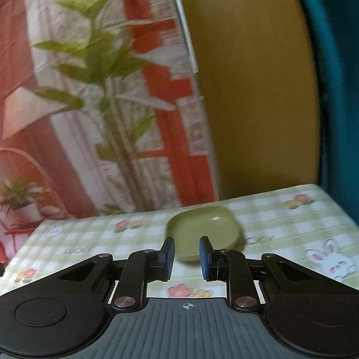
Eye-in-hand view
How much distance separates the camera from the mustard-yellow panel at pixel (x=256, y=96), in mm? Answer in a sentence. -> The distance between the lens and the mustard-yellow panel at pixel (x=256, y=96) is 452 millimeters.
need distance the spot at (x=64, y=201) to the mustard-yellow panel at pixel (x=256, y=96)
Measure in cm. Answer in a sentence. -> The segment joining the spot at (x=64, y=201) and the mustard-yellow panel at pixel (x=256, y=96) has a length of 67.5 centimeters.
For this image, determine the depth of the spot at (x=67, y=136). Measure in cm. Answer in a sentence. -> The estimated depth of the spot at (x=67, y=136) from the camera is 51.4 centimeters.
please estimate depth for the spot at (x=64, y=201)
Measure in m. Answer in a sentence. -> The range from the camera to the spot at (x=64, y=201) is 0.639 meters.
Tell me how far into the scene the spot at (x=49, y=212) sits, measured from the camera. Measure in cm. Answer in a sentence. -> Looking through the camera, the spot at (x=49, y=212) is about 66.6 centimeters away.
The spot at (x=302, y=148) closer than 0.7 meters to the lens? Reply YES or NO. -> YES
